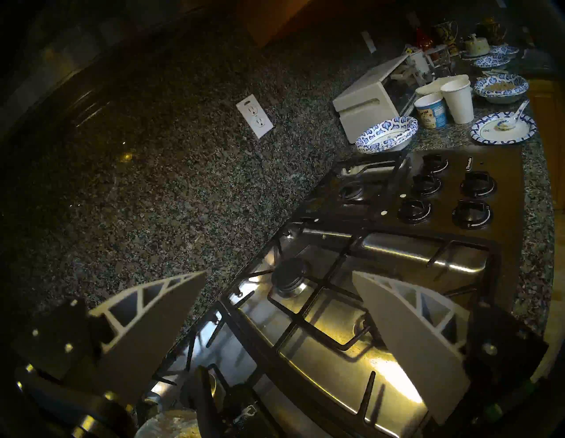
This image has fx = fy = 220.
In camera coordinates, the surface at column 181, row 185 has a depth of 0.508 m.
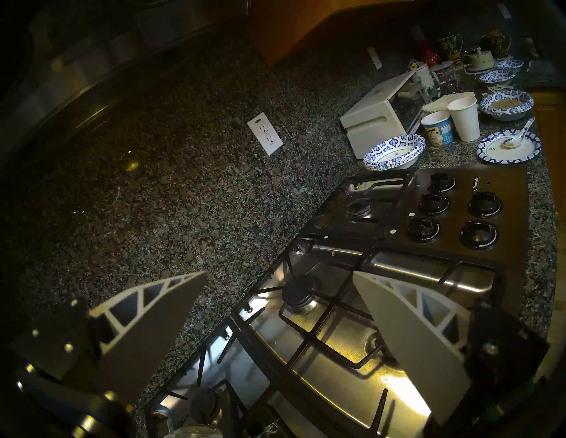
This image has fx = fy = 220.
In camera coordinates, the surface at column 368, row 349 has a depth of 0.307 m.
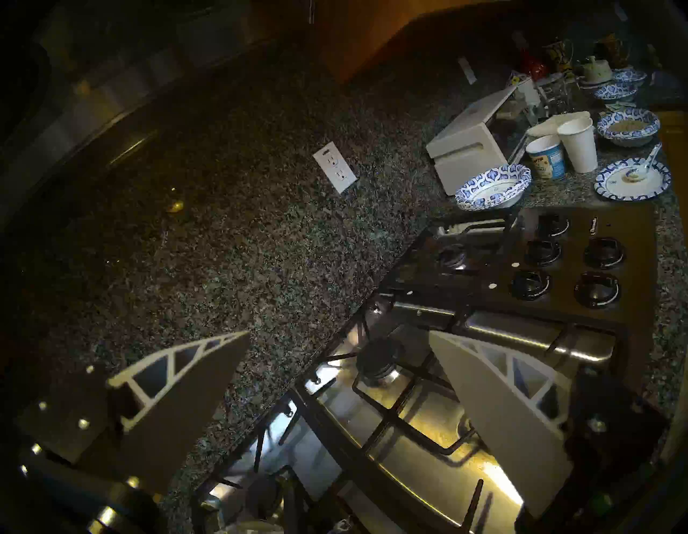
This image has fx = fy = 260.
In camera coordinates, the surface at column 564, row 183 has a depth of 0.526 m.
